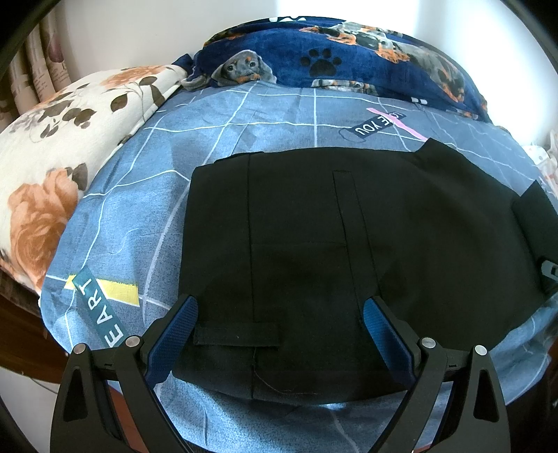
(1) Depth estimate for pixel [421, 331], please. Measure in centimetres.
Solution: 10.2 cm
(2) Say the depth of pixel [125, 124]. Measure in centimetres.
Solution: 27.6 cm
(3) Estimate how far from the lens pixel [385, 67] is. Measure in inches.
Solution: 11.2 in
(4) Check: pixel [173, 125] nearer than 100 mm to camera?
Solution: no
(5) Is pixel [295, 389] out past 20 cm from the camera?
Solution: no
